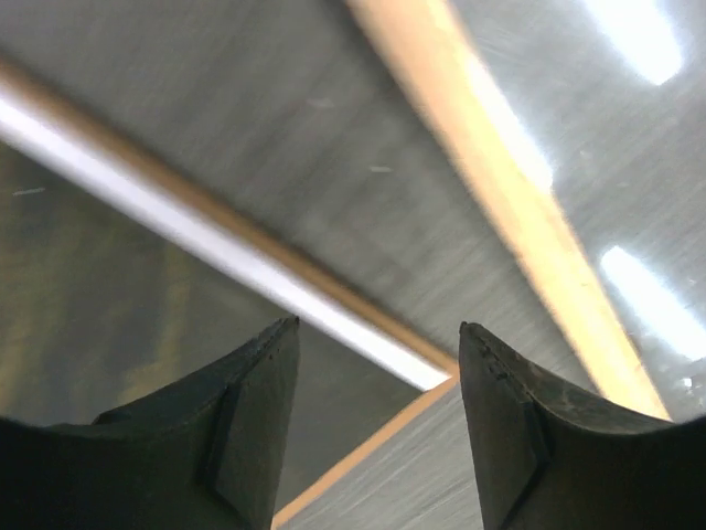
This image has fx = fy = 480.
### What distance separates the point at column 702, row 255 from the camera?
Approximately 16.9 cm

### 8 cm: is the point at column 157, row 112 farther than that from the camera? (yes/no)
Yes

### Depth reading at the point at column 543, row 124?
Approximately 14.5 cm

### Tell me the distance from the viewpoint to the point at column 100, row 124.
Approximately 14.6 cm

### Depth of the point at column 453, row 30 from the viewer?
Approximately 13.1 cm

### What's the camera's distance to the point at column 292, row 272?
Approximately 17.0 cm

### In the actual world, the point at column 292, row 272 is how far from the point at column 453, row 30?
Approximately 9.3 cm

